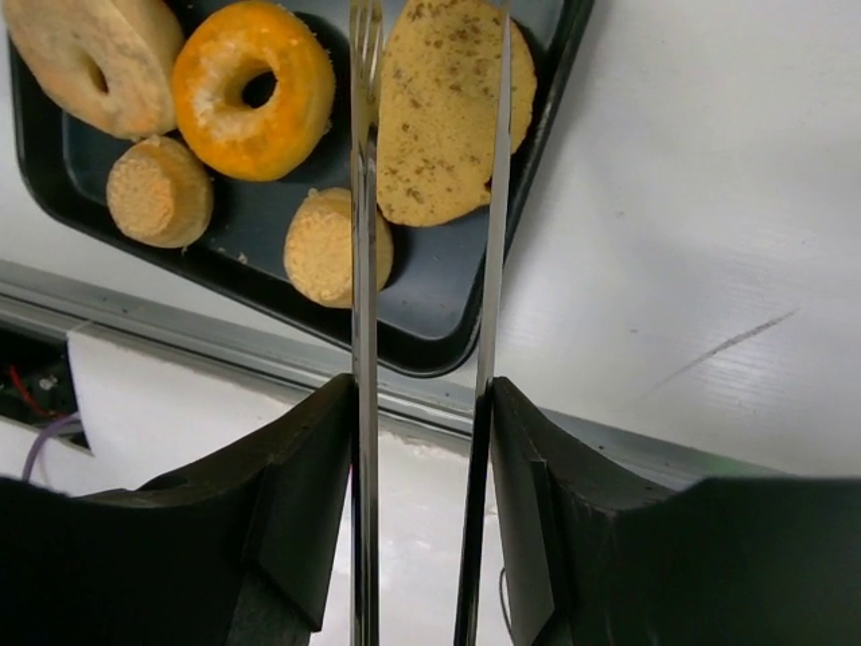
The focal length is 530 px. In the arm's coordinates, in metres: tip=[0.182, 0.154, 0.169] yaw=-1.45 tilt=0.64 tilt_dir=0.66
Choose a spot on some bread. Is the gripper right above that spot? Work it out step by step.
Bread: pixel (440, 63)
Going straight down, the gripper lands at: (536, 267)
Gap right in the picture ≈ -0.044 m
Gap up in the picture ≈ 0.099 m
Picture right, in the arm's axes = (cos(yaw), sin(yaw)) = (cos(-1.45), sin(-1.45)) = (0.121, -0.993)
Picture up, in the arm's axes = (-sin(yaw), cos(yaw)) = (0.993, 0.121)
Move = gap right · picture right + gap up · picture up = -0.044 · (0.121, -0.993) + 0.099 · (0.993, 0.121) = (0.093, 0.056) m
Target = tip + move = (0.182, 0.154) + (0.093, 0.056) = (0.275, 0.210) m
Length of the move = √(0.093² + 0.056²) = 0.109 m
Lined up (within 0.02 m)? 0.109 ≥ 0.02, so no
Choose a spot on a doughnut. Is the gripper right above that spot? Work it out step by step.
Doughnut: pixel (249, 39)
Going straight down, the gripper lands at: (536, 267)
Gap right in the picture ≈ -0.142 m
Gap up in the picture ≈ 0.114 m
Picture right, in the arm's axes = (cos(yaw), sin(yaw)) = (cos(-1.45), sin(-1.45)) = (0.121, -0.993)
Picture up, in the arm's axes = (-sin(yaw), cos(yaw)) = (0.993, 0.121)
Move = gap right · picture right + gap up · picture up = -0.142 · (0.121, -0.993) + 0.114 · (0.993, 0.121) = (0.096, 0.155) m
Target = tip + move = (0.182, 0.154) + (0.096, 0.155) = (0.278, 0.309) m
Length of the move = √(0.096² + 0.155²) = 0.182 m
Lined up (within 0.02 m)? 0.182 ≥ 0.02, so no
